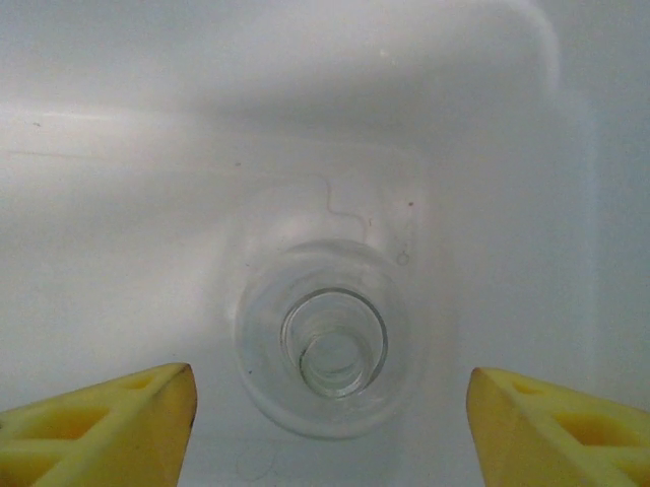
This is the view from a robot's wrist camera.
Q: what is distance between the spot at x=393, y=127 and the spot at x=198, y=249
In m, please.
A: About 0.122 meters apart.
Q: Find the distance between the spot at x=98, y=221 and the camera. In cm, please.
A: Close to 20.3 centimeters.
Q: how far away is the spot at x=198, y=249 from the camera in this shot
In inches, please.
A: Its depth is about 8.0 inches.
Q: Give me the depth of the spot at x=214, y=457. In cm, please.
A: About 19.5 centimeters.
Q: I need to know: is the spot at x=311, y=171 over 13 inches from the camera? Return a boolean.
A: False
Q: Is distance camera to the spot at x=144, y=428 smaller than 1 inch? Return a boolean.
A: False
